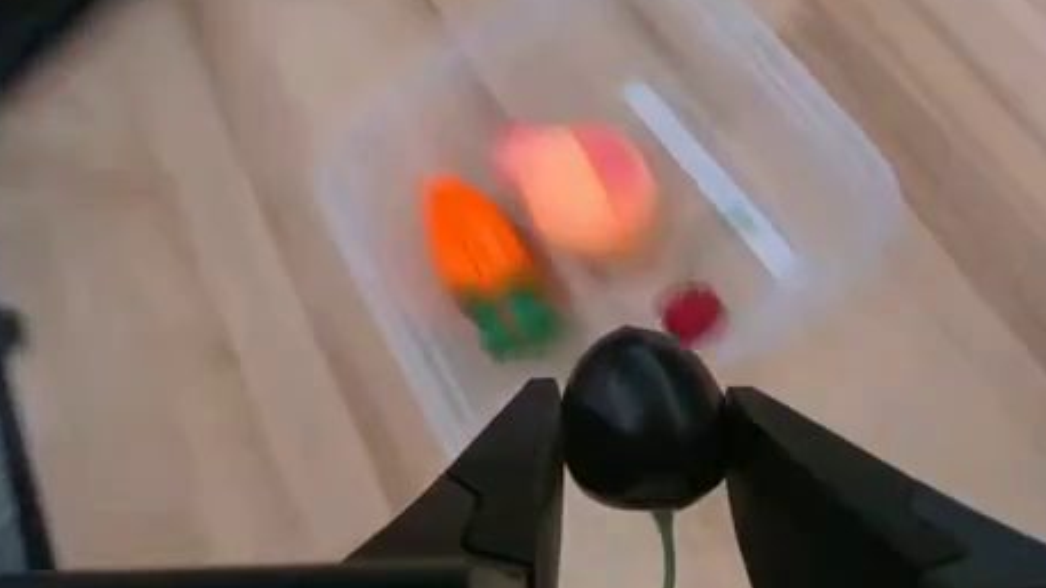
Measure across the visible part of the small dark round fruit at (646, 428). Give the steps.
Physical span: about 2.3 cm
Endpoints: (646, 330), (646, 509)
Span in pixels = 509 - 330 = 179 px
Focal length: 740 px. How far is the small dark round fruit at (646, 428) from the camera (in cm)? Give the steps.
Depth = focal length * physical span / span in pixels = 740 * 2.3 / 179 = 9.5 cm
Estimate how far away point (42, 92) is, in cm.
48.7
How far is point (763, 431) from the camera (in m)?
0.089
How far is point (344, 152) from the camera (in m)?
0.384
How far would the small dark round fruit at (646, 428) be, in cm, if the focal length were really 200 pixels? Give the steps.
Depth = focal length * physical span / span in pixels = 200 * 2.3 / 179 = 2.6 cm
